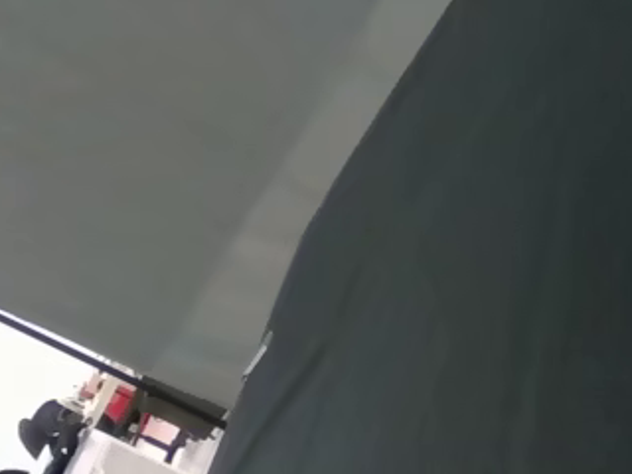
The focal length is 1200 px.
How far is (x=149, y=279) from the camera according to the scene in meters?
1.64

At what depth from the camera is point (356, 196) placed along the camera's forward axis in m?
0.81

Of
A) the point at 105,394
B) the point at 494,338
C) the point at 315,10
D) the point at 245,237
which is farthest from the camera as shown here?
the point at 105,394

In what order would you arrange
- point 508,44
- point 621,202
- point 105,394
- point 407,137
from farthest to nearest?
point 105,394, point 407,137, point 508,44, point 621,202

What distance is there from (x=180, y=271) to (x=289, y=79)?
0.35 m

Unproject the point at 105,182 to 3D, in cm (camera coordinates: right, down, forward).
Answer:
(-26.3, -6.8, 152.3)

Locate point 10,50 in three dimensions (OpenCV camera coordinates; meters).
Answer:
(-0.347, -0.212, 1.399)

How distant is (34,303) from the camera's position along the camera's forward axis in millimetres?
1692

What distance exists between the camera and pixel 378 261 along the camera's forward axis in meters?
0.61

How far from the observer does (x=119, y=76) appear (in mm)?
1409

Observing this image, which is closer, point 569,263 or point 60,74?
point 569,263

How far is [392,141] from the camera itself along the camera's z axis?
30.81 inches

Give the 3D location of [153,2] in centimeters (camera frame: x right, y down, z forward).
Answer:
(-17.7, -25.5, 133.8)

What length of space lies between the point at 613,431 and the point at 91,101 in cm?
124.6

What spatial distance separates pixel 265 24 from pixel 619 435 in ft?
3.73

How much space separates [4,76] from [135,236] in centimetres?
27.3

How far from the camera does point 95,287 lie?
5.438 ft

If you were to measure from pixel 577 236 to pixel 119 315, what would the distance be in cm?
139.9

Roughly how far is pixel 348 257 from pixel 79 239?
0.95 metres

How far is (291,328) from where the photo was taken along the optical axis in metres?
0.79

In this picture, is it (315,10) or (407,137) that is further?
(315,10)

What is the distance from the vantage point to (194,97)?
142.1 centimetres

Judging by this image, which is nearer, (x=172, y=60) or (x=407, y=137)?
(x=407, y=137)
